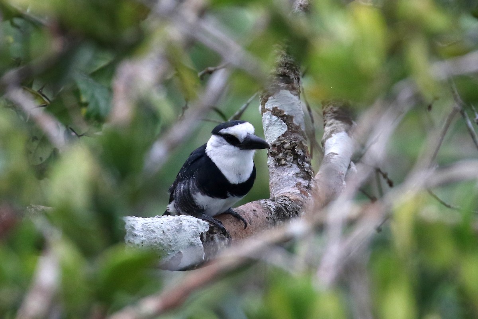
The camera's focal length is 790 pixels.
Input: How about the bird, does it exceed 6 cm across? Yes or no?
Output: yes
